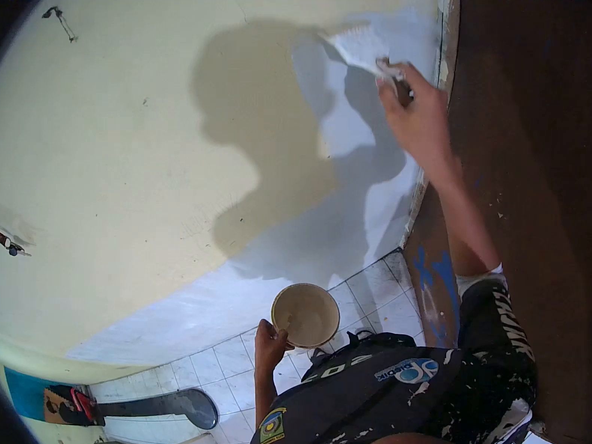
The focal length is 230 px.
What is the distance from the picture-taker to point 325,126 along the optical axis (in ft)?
1.42

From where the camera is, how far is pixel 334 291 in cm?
154.9

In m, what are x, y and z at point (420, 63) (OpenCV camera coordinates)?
(0.293, -0.388, 0.398)

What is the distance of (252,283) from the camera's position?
0.89 meters

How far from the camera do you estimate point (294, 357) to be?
4.651ft

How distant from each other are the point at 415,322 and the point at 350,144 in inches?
52.04

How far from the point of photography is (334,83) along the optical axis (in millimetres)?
351

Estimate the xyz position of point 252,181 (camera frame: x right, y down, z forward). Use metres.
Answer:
(-0.090, -0.083, 0.467)

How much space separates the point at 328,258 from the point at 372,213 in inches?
12.75

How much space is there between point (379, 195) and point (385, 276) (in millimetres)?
895

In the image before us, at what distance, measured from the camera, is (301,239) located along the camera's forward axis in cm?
76.4

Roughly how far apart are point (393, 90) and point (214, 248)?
21.63 inches

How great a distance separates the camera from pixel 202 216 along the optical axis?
1.584 ft

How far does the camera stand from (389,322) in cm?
132.1

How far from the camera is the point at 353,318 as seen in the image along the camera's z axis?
1.41 m

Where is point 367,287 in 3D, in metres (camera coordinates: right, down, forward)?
(0.480, 0.445, 1.461)
